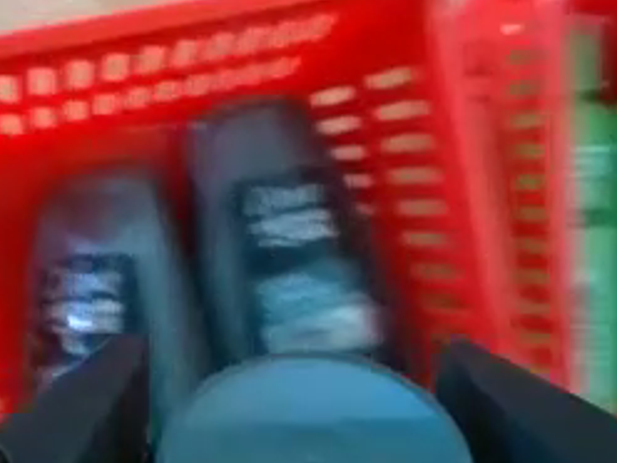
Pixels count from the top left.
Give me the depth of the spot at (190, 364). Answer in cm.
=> It's roughly 17 cm from the lens.
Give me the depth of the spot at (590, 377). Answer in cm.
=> It's roughly 23 cm from the lens.
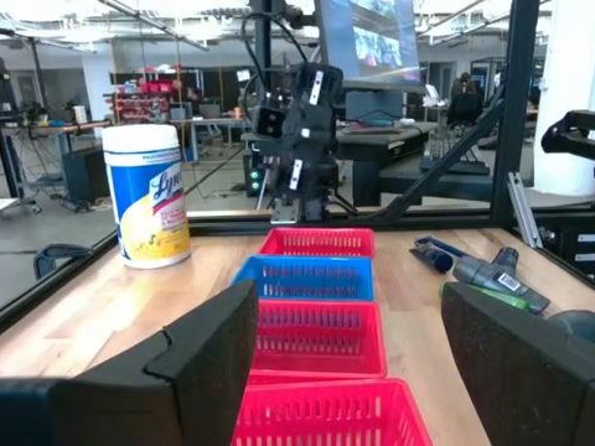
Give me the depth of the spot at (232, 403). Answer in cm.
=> It's roughly 8 cm from the lens.
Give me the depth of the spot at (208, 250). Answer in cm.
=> It's roughly 65 cm from the lens.
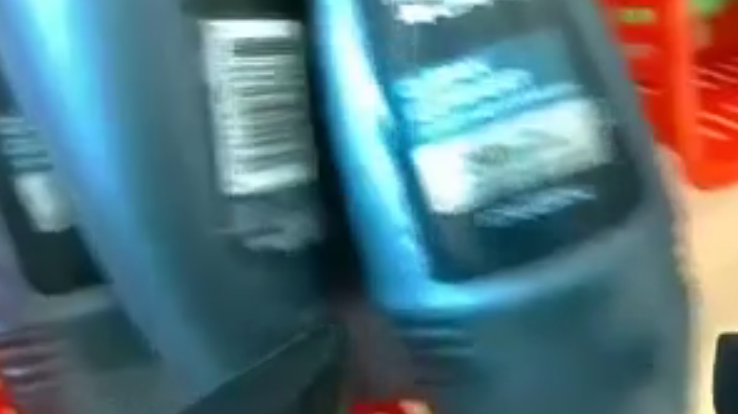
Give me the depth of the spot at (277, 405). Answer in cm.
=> It's roughly 8 cm from the lens.
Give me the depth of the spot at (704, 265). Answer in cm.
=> It's roughly 23 cm from the lens.
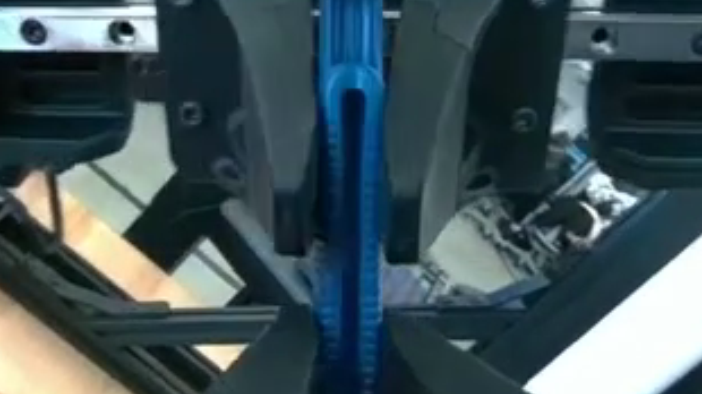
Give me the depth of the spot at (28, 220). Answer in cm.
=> It's roughly 56 cm from the lens.
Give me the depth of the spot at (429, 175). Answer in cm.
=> It's roughly 11 cm from the lens.
